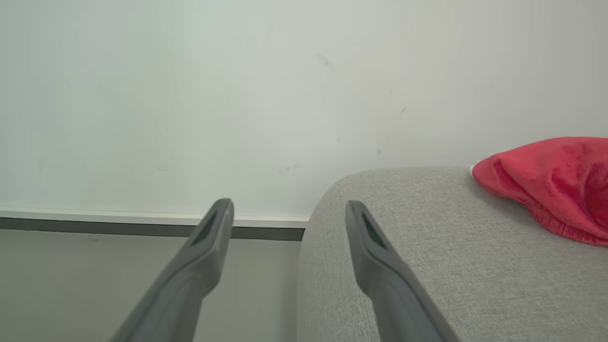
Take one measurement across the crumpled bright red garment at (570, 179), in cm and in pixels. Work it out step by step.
Actual span ≈ 8.5 cm
Edge pixels: (570, 137), (570, 239)
Span in the image = 239 - 137 = 102 px
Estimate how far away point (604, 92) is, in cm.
52.8
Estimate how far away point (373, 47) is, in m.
0.502
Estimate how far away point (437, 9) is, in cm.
46.8
